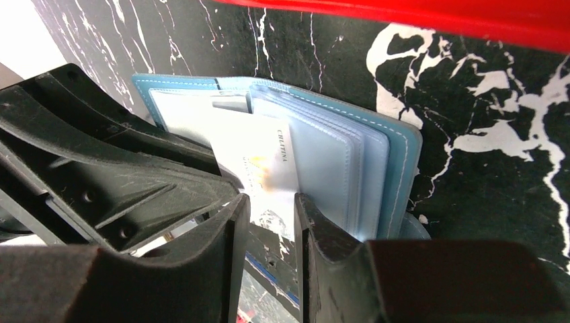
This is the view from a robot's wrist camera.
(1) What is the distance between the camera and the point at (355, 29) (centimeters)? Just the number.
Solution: 9.1
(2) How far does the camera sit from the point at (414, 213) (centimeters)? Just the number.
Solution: 11.7
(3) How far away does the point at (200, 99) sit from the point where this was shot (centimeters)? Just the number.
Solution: 14.9
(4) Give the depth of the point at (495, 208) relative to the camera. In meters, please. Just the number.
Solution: 0.091
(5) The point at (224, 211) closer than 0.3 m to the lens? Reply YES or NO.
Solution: YES
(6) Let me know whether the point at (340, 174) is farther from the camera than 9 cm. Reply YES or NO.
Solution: YES
